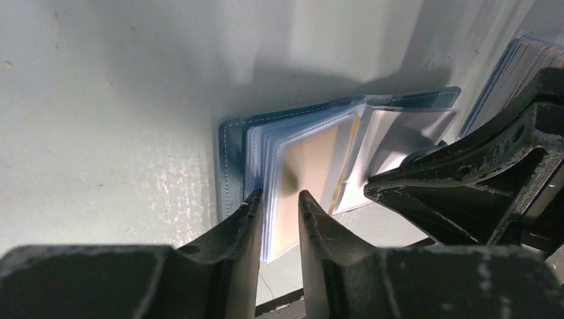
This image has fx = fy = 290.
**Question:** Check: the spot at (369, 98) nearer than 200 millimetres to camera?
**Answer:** yes

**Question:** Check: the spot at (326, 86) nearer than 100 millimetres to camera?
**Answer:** no

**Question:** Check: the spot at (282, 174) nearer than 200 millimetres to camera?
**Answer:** yes

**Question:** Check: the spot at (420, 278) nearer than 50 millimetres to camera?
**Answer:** yes

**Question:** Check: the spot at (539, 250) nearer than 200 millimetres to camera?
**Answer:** yes

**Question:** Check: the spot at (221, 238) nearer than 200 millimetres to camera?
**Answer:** yes

